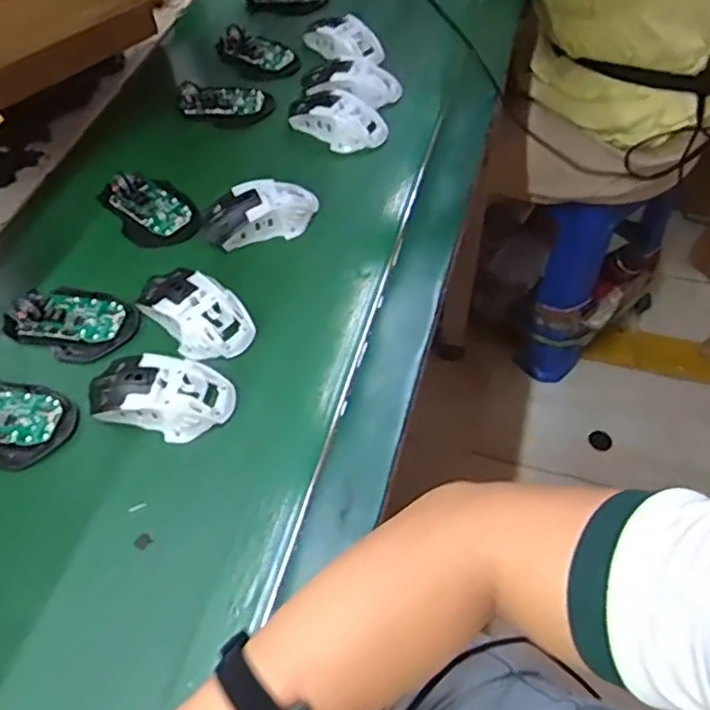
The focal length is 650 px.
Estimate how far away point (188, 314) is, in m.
0.55
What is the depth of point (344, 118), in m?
0.71
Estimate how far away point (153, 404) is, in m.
0.51
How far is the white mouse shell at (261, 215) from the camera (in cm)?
64.0
